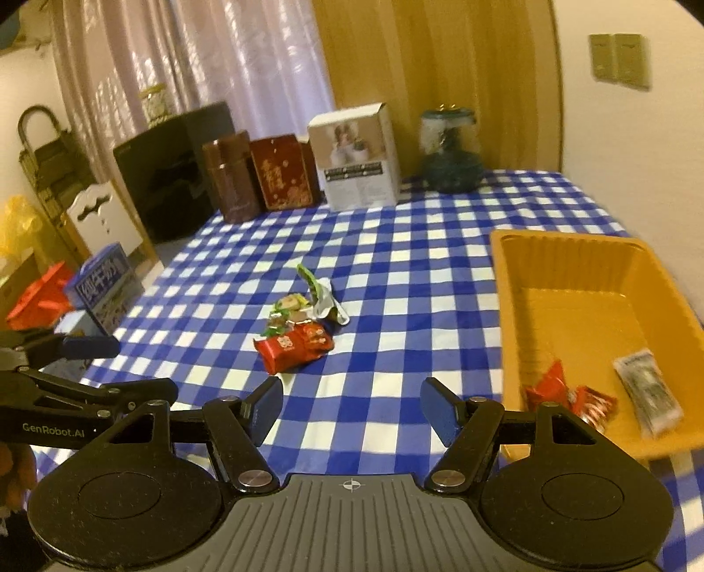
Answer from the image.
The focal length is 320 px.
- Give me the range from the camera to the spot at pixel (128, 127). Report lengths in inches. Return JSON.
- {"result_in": 54}
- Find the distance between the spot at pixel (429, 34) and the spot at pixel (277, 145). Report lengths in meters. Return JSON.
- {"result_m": 0.39}
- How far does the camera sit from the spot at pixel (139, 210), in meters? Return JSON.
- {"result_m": 0.91}
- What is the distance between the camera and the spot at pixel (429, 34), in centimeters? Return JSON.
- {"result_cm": 48}
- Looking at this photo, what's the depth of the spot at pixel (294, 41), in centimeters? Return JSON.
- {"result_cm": 111}
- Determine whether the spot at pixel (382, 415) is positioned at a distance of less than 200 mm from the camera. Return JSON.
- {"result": false}
